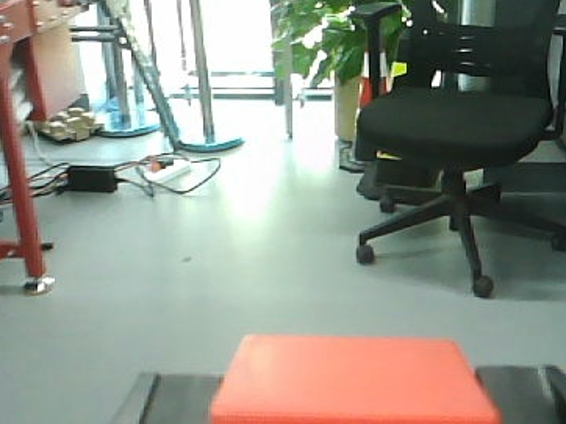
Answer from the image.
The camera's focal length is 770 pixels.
distance camera to point (282, 219)	8.3 feet
point (108, 191) z-depth	9.2 feet
distance from camera to point (49, 168)	9.9 feet
sensor-to-point (236, 404) distance	0.3 feet
3D dist point (44, 222) to point (465, 19)	4.9 feet
line length point (236, 404) to point (108, 191)	9.2 feet
point (465, 19) range from camera	7.6 feet
camera range to point (44, 222)	8.5 feet
